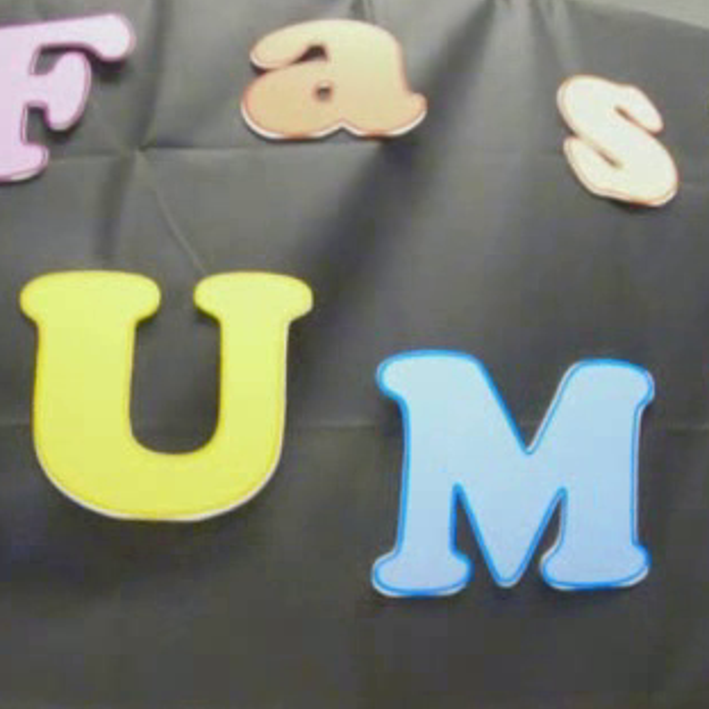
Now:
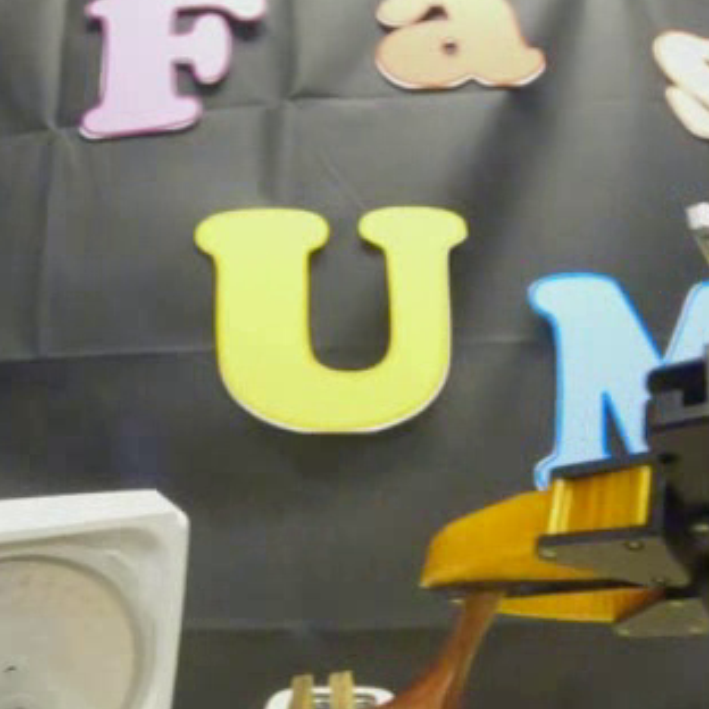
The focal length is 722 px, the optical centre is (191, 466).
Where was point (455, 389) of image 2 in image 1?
[288, 477]
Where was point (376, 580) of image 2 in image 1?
[195, 673]
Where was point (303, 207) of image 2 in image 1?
[137, 271]
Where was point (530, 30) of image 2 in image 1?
[417, 74]
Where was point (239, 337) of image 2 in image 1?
[57, 412]
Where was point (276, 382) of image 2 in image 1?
[92, 463]
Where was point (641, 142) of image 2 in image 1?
[530, 200]
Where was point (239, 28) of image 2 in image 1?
[102, 68]
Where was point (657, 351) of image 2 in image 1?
[522, 438]
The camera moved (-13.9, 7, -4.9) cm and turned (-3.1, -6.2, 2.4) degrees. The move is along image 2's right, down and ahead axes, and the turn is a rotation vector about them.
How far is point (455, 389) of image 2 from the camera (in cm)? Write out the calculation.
Same point in image 1: (288, 477)
Lens distortion: too large to triangulate
Estimated depth ≈ 88.4 cm
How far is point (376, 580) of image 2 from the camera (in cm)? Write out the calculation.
Same point in image 1: (195, 673)
Lens distortion: too large to triangulate
Estimated depth ≈ 90.4 cm
